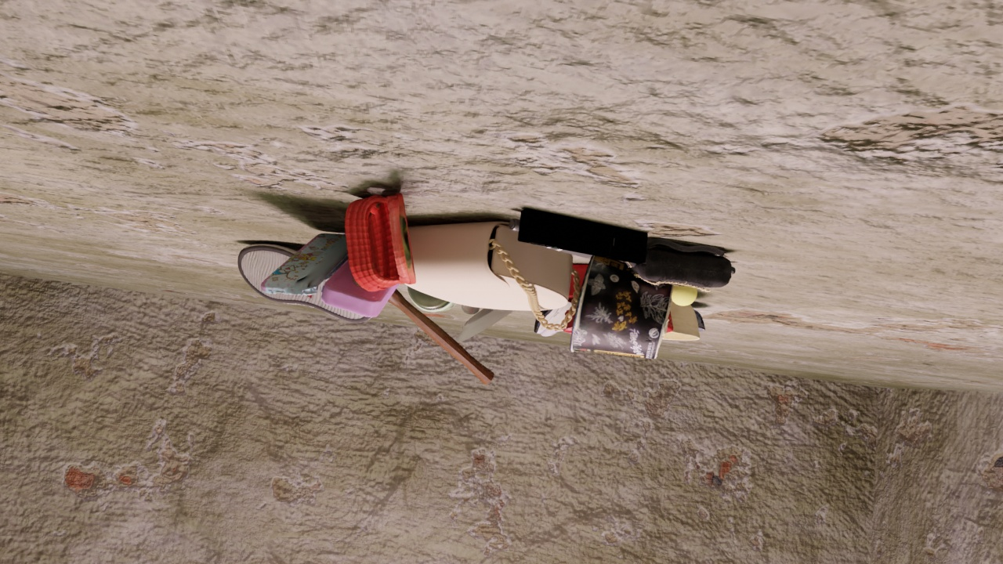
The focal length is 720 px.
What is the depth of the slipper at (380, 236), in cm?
79.4
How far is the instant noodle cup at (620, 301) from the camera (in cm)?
92.9
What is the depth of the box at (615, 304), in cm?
108.4
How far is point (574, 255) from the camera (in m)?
0.785
